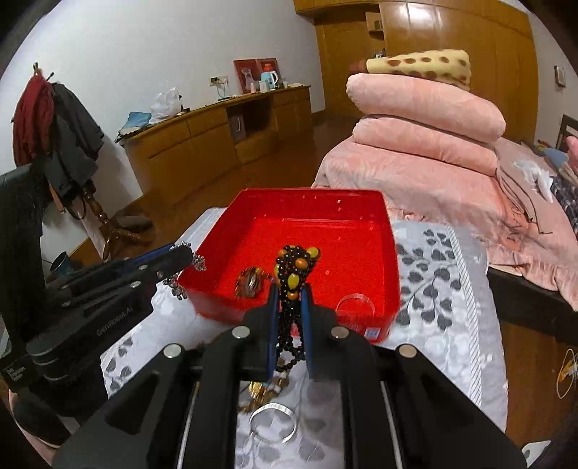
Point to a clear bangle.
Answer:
(354, 304)

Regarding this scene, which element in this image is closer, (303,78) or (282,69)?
(282,69)

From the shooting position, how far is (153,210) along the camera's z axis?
5.218ft

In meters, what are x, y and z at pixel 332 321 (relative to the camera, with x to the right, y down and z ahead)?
(0.018, 0.035, 0.087)

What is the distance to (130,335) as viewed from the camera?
24.5 centimetres

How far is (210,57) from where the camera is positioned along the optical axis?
61.79 inches

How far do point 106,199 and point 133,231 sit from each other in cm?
42.7

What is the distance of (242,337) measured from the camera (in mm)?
74

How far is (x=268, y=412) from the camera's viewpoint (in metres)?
0.171

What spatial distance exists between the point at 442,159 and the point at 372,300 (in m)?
0.713

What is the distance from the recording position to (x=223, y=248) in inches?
13.16

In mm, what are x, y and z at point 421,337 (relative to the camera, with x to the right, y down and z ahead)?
(153, 116, 206)

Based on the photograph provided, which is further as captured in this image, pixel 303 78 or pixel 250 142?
pixel 303 78

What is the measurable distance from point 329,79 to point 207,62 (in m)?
2.302

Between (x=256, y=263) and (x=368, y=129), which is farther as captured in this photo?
(x=368, y=129)

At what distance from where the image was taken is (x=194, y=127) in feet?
4.493

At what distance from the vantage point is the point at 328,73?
117.18 inches

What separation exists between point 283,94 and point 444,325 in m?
2.408
